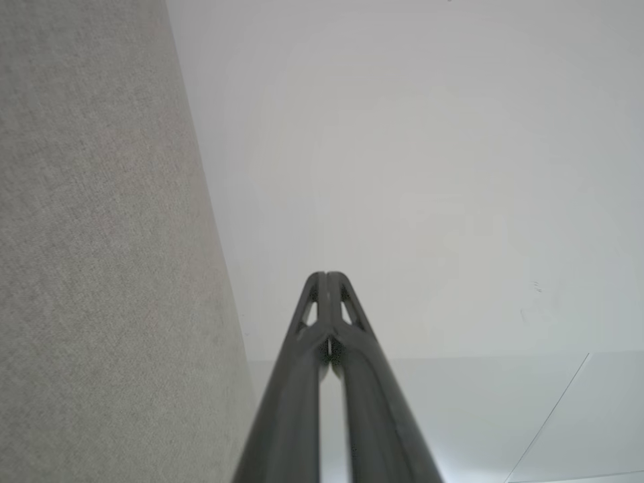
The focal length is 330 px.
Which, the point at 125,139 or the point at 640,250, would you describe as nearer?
the point at 125,139

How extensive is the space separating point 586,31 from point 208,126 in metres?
0.552

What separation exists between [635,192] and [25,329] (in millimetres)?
743

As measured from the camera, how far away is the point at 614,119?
448 millimetres

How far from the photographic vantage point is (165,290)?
280 mm

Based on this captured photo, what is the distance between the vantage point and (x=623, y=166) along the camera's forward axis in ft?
1.582

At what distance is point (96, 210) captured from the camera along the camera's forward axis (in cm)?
20.2

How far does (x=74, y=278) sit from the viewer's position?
185 millimetres

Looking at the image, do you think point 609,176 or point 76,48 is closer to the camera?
point 76,48

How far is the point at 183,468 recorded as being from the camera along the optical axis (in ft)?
1.024

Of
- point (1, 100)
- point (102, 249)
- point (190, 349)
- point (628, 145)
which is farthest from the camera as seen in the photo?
point (628, 145)

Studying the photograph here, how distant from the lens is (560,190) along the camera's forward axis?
519 mm

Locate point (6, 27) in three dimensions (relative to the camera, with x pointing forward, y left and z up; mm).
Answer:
(142, 146, 99)

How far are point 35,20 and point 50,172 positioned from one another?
77 mm

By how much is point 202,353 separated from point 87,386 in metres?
0.166

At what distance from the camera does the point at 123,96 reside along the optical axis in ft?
0.756

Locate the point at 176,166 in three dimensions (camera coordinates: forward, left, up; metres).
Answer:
(0.310, 0.137, 0.071)

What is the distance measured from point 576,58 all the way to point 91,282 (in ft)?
1.944

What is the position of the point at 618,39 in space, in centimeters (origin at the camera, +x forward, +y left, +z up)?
(39.5, -38.7, 26.4)

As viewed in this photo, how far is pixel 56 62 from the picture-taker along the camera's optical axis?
0.563ft

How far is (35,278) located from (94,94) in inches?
4.60

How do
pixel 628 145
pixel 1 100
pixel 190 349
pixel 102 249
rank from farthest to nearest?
pixel 628 145, pixel 190 349, pixel 102 249, pixel 1 100

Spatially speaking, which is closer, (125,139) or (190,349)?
(125,139)
